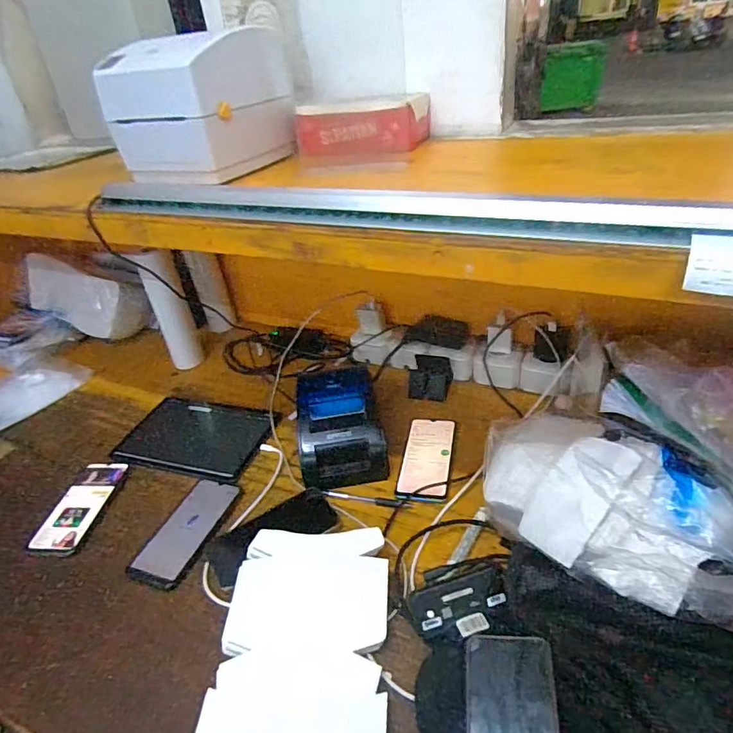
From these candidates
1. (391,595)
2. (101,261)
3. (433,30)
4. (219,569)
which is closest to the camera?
(391,595)

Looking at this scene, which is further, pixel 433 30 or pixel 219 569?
pixel 433 30

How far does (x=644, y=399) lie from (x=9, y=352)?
1146mm

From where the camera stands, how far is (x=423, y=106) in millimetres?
750

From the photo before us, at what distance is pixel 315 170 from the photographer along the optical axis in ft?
2.173

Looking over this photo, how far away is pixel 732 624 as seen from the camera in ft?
1.334

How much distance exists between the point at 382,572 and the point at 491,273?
1.208 ft

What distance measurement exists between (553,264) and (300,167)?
40.8 cm

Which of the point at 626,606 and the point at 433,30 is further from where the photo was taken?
the point at 433,30

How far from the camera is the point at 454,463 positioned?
0.746 meters

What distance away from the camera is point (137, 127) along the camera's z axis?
2.100 ft

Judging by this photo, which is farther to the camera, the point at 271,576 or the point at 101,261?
the point at 101,261

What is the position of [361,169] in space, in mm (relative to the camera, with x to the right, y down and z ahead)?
(-7, -255, 652)

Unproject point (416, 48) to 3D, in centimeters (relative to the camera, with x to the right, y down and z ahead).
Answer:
(7.5, -47.7, 75.4)

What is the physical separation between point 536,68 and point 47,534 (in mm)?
2740

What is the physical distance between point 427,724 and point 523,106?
259.4 cm

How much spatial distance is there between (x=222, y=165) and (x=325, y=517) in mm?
482

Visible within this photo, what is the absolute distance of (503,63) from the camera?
2.300 ft

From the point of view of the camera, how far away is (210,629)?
58.8cm

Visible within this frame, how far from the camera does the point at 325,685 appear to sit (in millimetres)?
506

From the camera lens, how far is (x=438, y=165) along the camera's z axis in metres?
0.627

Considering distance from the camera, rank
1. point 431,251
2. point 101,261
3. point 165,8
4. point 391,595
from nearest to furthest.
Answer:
1. point 431,251
2. point 391,595
3. point 101,261
4. point 165,8

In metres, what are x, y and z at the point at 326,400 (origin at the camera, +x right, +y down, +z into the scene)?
(-0.059, 0.050, 0.743)
